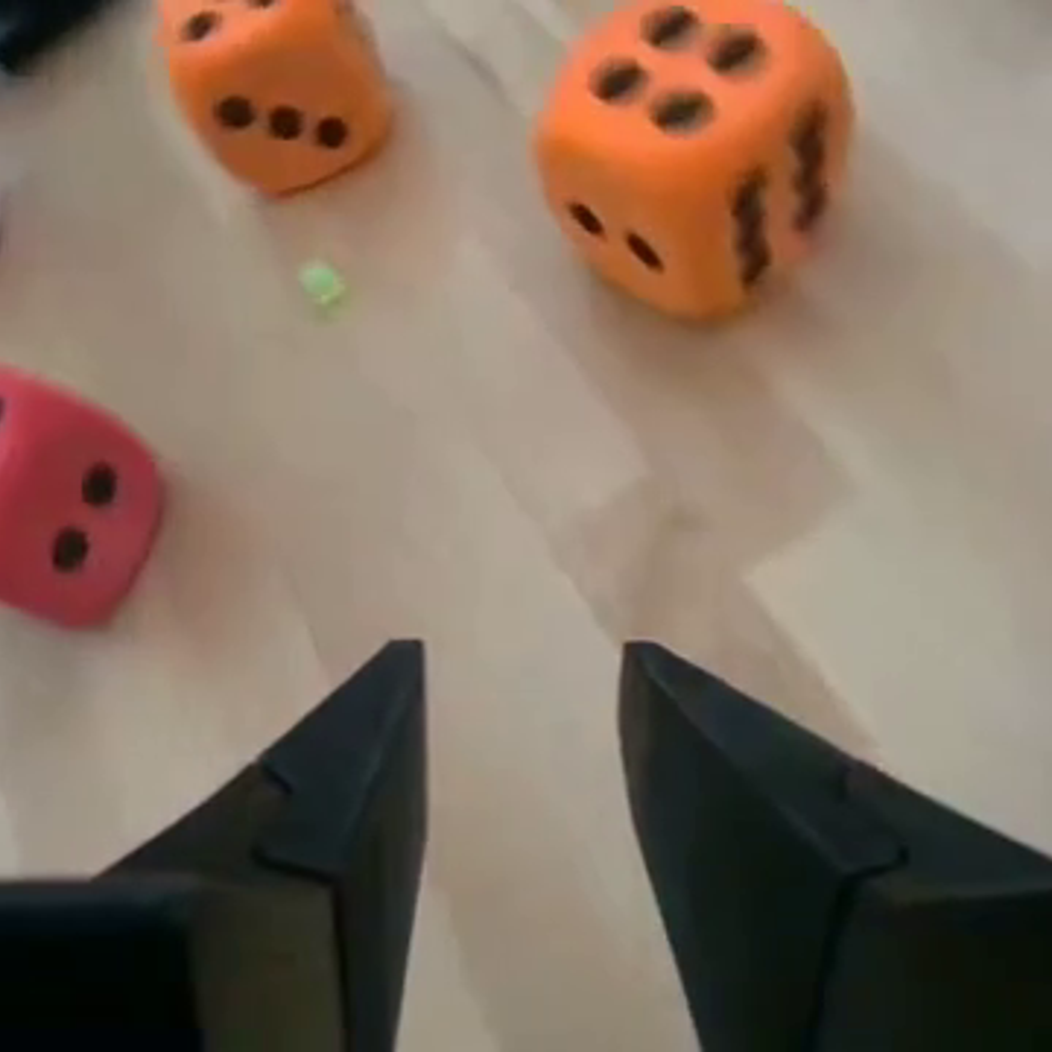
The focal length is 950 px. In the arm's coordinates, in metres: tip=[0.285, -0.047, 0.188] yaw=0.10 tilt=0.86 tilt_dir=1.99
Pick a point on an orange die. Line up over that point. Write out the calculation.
Orange die: at (694, 130)
Spot straight below the gripper: (718, 860)
Error right in the image ≈ 0.026 m (measured in the arm's xy plane; from this camera angle, the point appears left of the landing spot)
Error up in the image ≈ 0.199 m
Image right, in the arm's axes = (cos(yaw), sin(yaw)) = (cos(0.10), sin(0.10)) = (0.995, 0.100)
Image up, in the arm's axes = (-sin(yaw), cos(yaw)) = (-0.100, 0.995)
Move = error right · image right + error up · image up = 0.026 · (0.995, 0.100) + 0.199 · (-0.100, 0.995) = (0.006, 0.201) m
New position = tip + move = (0.285, -0.047) + (0.006, 0.201) = (0.291, 0.154) m
Length of the move = √(0.006² + 0.201²) = 0.201 m
Lined up to begin with (within 0.02 m)? 0.201 ≥ 0.02, so no
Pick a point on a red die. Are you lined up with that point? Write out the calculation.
Red die: at (13, 495)
Spot straight below the gripper: (718, 860)
Error right in the image ≈ -0.220 m
Error up in the image ≈ 0.122 m
Image right, in the arm's axes = (cos(yaw), sin(yaw)) = (cos(0.10), sin(0.10)) = (0.995, 0.100)
Image up, in the arm's axes = (-sin(yaw), cos(yaw)) = (-0.100, 0.995)
Move = error right · image right + error up · image up = -0.220 · (0.995, 0.100) + 0.122 · (-0.100, 0.995) = (-0.231, 0.099) m
New position = tip + move = (0.285, -0.047) + (-0.231, 0.099) = (0.054, 0.052) m
Length of the move = √((-0.231)² + 0.099²) = 0.251 m
Lined up (within 0.02 m)? 0.251 ≥ 0.02, so no
